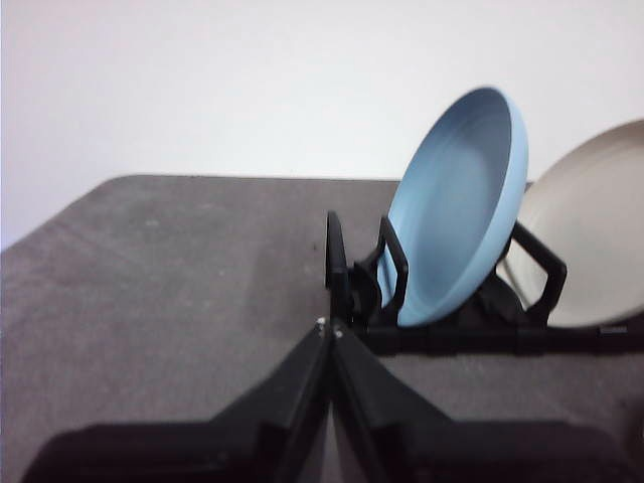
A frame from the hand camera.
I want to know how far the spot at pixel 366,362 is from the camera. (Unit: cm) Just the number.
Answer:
10
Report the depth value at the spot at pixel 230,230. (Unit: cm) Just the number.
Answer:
55
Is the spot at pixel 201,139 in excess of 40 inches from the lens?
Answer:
no
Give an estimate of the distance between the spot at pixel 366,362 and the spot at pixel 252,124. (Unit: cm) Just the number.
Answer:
65
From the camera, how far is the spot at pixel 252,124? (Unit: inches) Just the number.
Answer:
28
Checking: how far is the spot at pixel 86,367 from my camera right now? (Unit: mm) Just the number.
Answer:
333
